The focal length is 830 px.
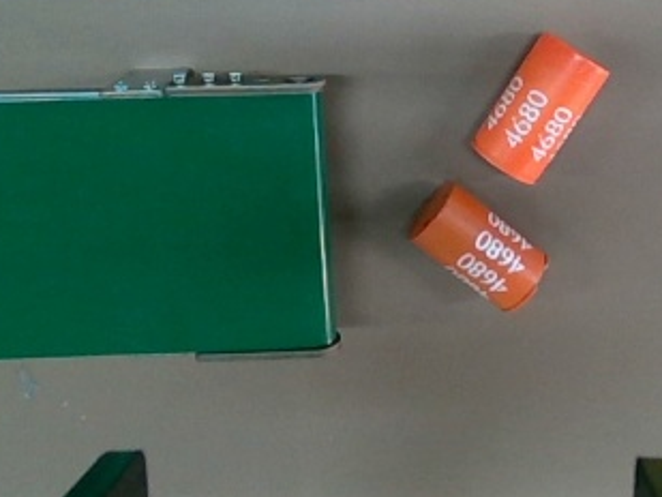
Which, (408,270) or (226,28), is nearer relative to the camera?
(226,28)

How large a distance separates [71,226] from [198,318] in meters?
0.084

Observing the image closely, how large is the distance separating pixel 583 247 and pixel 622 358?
0.089m

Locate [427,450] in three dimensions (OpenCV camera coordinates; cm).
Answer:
(6.9, 14.3, 59.7)

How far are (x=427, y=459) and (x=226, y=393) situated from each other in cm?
14.9

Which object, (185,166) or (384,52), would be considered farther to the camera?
(384,52)

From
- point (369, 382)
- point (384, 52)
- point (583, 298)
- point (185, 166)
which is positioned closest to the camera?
point (185, 166)

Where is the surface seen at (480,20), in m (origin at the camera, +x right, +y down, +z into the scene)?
(0.089, -0.136, 0.478)

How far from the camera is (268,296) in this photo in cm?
48.3

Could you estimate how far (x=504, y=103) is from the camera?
1.545 ft

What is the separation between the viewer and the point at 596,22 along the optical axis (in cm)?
47.2

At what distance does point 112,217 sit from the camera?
1.534 ft

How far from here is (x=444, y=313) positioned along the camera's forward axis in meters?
0.555

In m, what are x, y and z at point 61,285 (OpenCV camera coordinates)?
(-0.147, 0.019, 0.485)

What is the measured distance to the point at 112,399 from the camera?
597 mm

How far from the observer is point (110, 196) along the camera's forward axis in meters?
0.463

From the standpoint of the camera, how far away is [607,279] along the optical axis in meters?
0.536

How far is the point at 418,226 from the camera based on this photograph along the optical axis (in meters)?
0.506

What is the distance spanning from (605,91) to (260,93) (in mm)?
211

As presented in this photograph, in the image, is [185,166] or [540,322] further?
[540,322]

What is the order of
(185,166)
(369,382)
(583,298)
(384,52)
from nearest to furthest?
(185,166) < (384,52) < (583,298) < (369,382)

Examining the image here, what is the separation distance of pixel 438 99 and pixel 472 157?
43 mm
